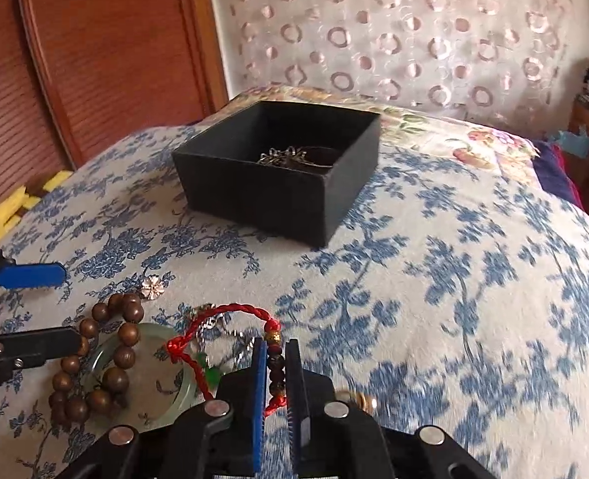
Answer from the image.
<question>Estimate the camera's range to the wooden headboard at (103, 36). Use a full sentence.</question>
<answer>The camera is separated from the wooden headboard at (103, 36) by 70.8 centimeters.</answer>
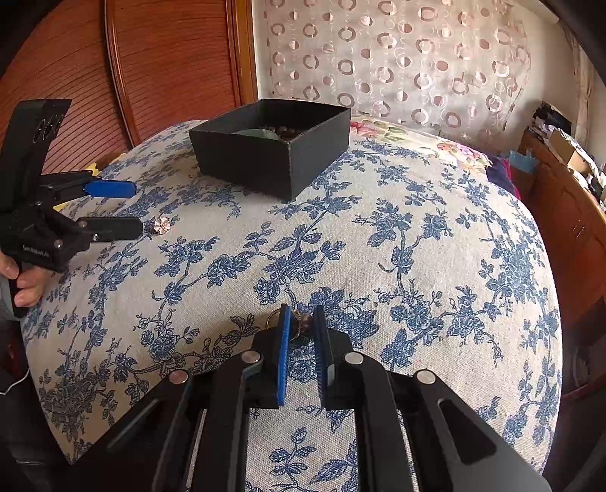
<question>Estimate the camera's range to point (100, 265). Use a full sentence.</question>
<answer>The camera is separated from point (100, 265) by 15.9 centimeters.</answer>
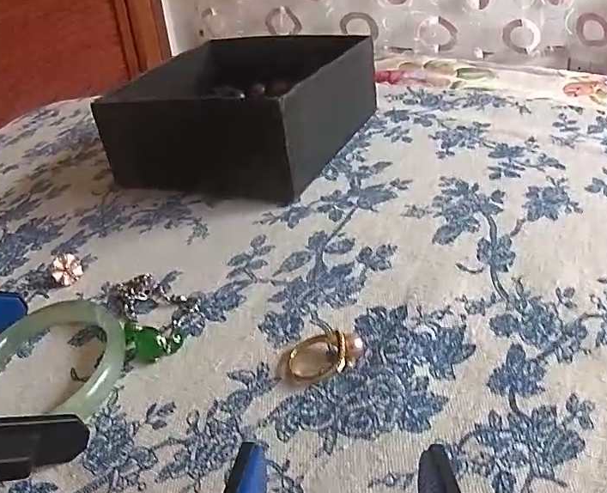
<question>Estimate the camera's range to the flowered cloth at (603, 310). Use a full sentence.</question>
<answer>The camera is separated from the flowered cloth at (603, 310) by 18.1 centimeters.</answer>
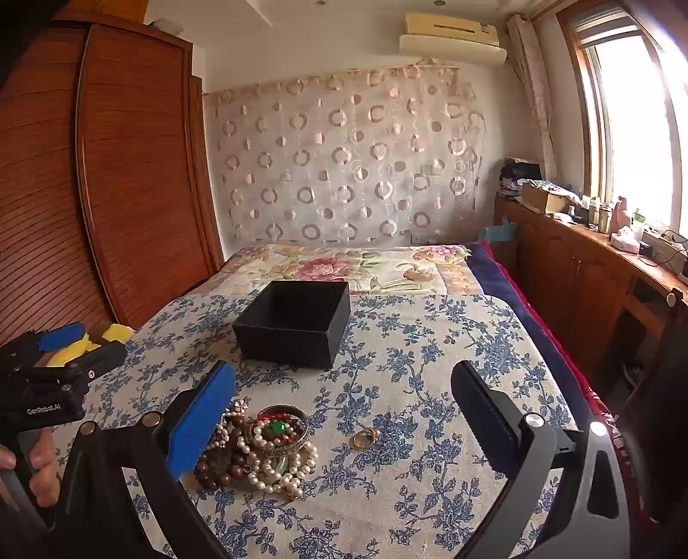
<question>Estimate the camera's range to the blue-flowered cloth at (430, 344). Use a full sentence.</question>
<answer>The camera is separated from the blue-flowered cloth at (430, 344) by 33.9 centimeters.</answer>
